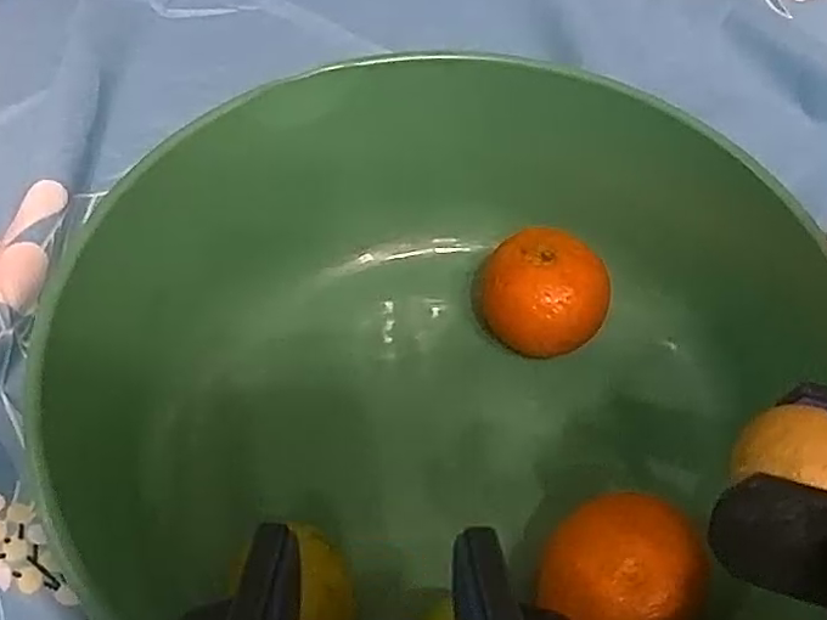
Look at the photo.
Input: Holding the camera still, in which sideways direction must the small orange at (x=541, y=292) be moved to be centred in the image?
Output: left
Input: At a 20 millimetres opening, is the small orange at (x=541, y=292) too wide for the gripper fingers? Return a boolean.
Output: true
